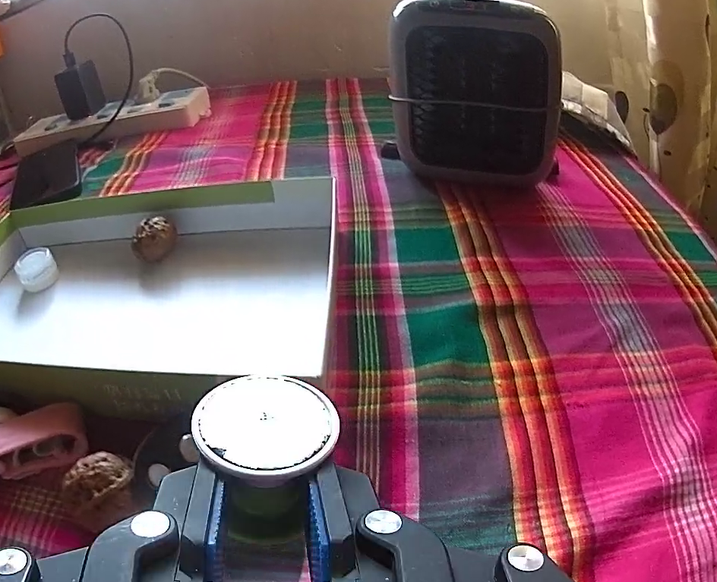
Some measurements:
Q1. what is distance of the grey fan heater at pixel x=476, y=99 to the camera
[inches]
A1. Approximately 11.0 inches.

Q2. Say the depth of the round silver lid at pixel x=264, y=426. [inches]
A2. Approximately 4.0 inches.

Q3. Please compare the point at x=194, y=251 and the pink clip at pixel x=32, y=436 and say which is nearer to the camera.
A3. The pink clip at pixel x=32, y=436.

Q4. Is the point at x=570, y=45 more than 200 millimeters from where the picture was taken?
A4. Yes.

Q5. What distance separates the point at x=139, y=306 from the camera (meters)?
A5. Approximately 0.236 meters.

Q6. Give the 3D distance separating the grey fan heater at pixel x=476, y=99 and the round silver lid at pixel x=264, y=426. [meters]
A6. Approximately 0.258 meters.

